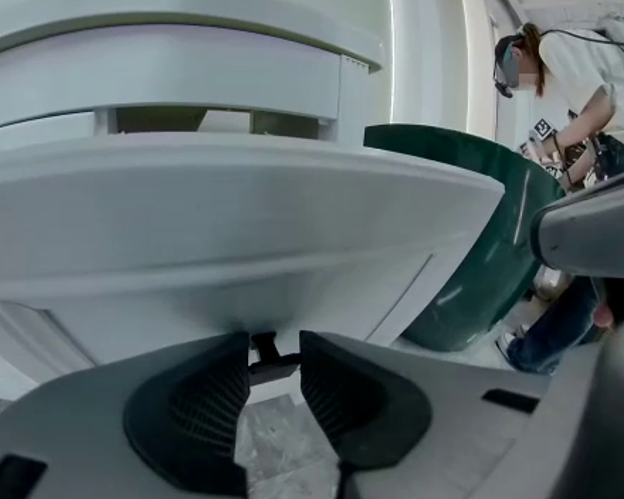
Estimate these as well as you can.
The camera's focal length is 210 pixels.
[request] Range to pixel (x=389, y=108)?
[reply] Depth: 41.1 in.
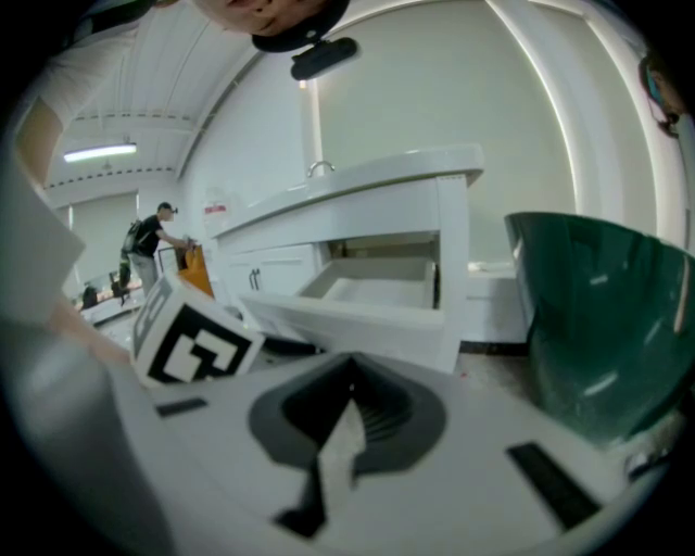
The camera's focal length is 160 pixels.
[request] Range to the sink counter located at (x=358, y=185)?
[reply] Depth: 11.5 in.
